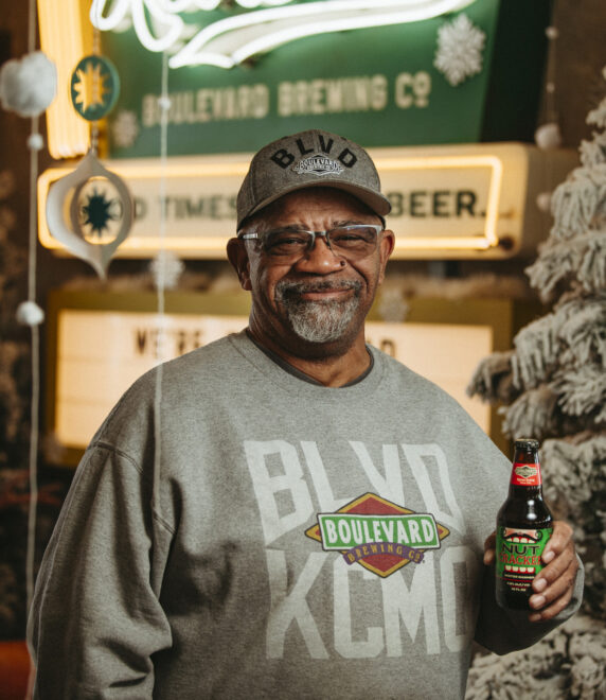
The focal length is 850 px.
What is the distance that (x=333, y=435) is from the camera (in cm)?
172

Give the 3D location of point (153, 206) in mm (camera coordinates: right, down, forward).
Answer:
(-673, -644, 3832)

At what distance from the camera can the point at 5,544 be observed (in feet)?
14.5

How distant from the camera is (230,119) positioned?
12.3ft

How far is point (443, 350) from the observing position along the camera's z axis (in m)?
3.30

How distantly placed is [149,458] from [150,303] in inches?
98.2

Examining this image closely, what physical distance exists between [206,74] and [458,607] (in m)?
2.77

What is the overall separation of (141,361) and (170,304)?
0.32 metres

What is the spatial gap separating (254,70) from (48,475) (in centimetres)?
225

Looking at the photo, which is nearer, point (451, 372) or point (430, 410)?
point (430, 410)

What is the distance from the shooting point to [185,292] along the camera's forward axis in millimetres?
3953

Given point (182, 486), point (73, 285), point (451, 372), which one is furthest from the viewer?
point (73, 285)

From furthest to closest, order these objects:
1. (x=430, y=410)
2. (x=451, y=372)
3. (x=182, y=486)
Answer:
(x=451, y=372)
(x=430, y=410)
(x=182, y=486)

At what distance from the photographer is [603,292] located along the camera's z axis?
8.23ft

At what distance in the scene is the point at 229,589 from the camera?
5.18 ft

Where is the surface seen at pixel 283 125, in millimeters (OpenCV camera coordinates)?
(-84, -960, 3660)

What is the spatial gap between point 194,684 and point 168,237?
2.50 metres

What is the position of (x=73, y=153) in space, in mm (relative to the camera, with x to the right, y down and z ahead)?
(-963, -825, 3586)

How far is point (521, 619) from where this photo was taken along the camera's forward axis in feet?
5.89

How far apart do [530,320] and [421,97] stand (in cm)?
99

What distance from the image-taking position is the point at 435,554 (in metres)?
1.72

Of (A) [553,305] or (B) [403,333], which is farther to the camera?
(B) [403,333]

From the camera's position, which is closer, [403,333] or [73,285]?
[403,333]
